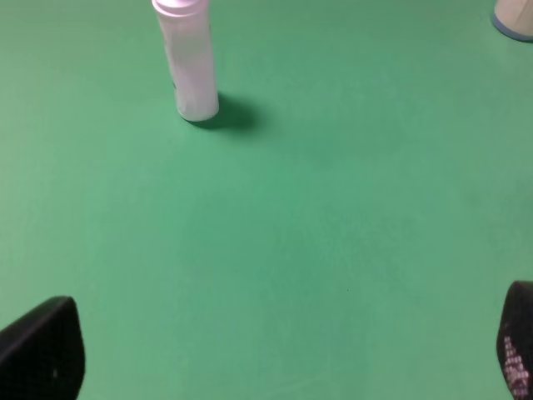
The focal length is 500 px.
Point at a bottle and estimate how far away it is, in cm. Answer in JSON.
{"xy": [184, 18], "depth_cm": 35.7}
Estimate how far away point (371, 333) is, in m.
0.353
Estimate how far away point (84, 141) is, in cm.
43.6
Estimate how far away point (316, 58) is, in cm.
49.9
